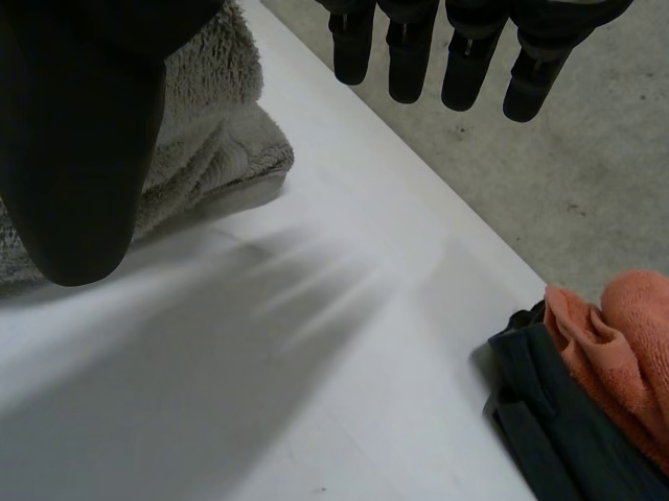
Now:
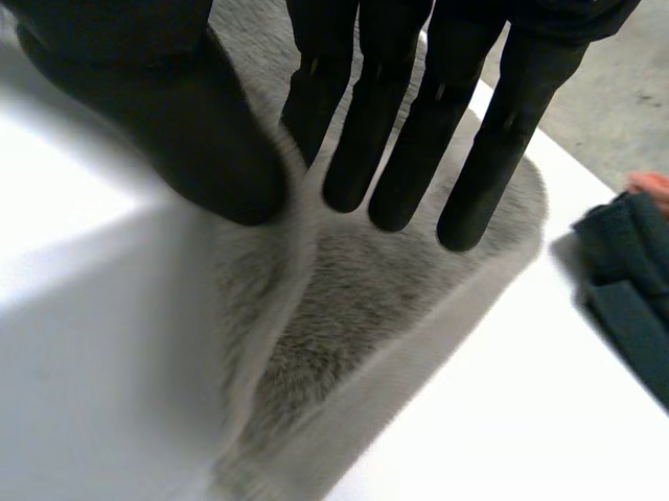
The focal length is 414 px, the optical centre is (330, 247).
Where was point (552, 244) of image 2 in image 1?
[472, 354]
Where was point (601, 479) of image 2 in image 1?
out of view
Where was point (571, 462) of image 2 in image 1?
out of view
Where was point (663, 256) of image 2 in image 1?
[552, 382]
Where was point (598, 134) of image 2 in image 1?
[534, 232]
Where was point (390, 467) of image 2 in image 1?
out of view
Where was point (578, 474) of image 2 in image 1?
out of view
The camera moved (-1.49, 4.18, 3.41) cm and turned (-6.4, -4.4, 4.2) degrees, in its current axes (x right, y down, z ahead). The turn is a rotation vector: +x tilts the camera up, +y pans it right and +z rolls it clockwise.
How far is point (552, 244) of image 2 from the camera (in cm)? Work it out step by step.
Match in image 1: (472, 354)
Lens distortion: small
Without the rotation = (472, 354) rotated by (6.4, 4.4, -4.2) degrees = (511, 296)
Disparity in y = 296 − 244 = 52 px
Pixels from centre = 296 − 247 = 49 px
Depth = (focal length × move down − pixels from centre × move ahead) ÷ disparity = (414 × 4.18 − 49 × 3.41) ÷ 52 = (1730.52 − 167.09) ÷ 52 = 1563.43 ÷ 52 = 30.1 cm
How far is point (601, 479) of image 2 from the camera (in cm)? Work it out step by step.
Match in image 1: out of view, so can't triangulate
Depth ≈ 16.4 cm
